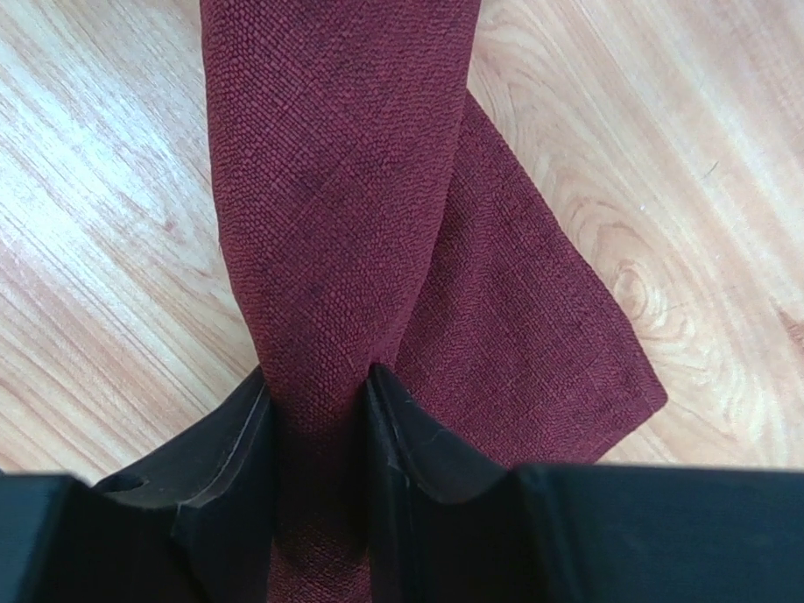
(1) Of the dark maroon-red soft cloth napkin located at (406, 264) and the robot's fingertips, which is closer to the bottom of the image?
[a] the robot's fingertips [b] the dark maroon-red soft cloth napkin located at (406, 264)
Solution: a
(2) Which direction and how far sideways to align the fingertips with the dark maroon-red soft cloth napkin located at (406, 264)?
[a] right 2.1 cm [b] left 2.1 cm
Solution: a
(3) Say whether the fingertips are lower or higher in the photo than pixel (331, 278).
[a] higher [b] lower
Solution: b
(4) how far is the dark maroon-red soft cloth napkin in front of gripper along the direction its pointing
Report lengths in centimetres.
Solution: 0.9 cm
